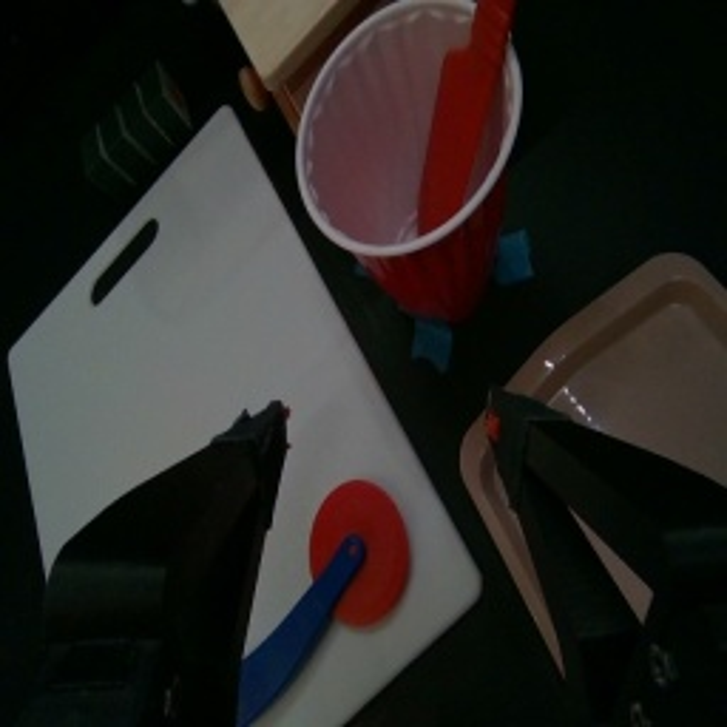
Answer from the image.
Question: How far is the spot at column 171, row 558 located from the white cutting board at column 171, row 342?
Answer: about 26.7 cm

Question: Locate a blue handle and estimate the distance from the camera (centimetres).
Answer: column 336, row 583, 22.8 cm

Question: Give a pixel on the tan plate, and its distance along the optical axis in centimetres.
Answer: column 611, row 384, 21.0 cm

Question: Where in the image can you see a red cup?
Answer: column 413, row 157

